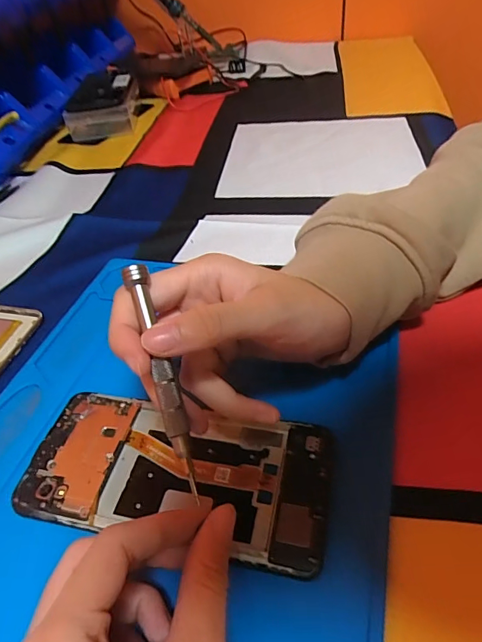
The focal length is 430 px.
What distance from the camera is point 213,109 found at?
1.954 ft

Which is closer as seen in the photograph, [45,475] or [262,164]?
[45,475]

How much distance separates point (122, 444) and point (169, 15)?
0.803m

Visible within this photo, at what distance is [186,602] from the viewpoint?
0.145m

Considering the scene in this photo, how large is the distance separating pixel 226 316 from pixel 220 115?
486mm

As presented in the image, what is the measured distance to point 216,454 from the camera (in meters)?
0.218

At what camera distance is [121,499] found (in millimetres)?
206

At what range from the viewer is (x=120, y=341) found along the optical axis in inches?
7.00

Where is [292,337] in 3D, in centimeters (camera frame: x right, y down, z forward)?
(2.3, 0.8, 19.3)

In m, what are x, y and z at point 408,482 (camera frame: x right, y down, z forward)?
(0.079, 0.077, 0.202)

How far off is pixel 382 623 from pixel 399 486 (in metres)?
0.057

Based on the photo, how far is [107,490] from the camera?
208 millimetres

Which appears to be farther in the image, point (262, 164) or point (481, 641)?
point (262, 164)

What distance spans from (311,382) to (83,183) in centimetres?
36.1

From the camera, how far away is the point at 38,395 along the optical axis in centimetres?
26.2

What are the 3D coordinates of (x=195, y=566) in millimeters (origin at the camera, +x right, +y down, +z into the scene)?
(-16, 90, 155)

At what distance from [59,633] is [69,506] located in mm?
87

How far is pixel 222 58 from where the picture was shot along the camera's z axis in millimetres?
722

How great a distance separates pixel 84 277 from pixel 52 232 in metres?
0.081

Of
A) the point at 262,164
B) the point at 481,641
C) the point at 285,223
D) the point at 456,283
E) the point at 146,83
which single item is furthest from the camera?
the point at 146,83

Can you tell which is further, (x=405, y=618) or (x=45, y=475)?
(x=45, y=475)

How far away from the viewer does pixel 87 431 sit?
231mm

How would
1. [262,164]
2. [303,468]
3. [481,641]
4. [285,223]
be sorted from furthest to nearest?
[262,164] → [285,223] → [303,468] → [481,641]
